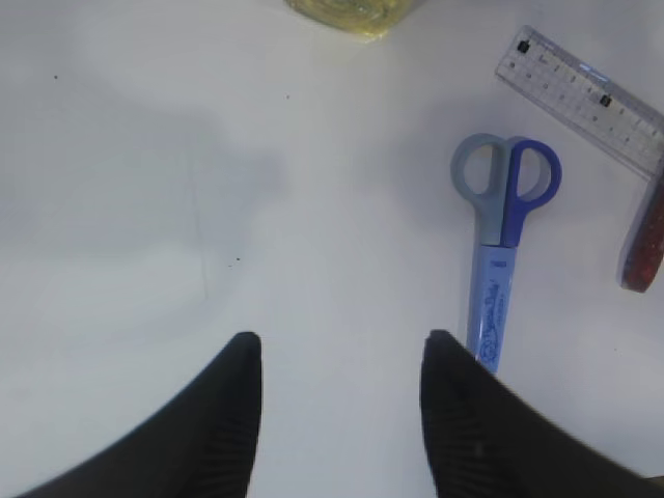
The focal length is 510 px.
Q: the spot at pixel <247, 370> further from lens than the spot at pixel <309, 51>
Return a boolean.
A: false
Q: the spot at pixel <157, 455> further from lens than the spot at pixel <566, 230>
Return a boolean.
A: false
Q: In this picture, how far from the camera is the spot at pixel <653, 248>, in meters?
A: 0.266
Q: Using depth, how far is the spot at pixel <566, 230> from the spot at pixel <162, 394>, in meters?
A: 0.218
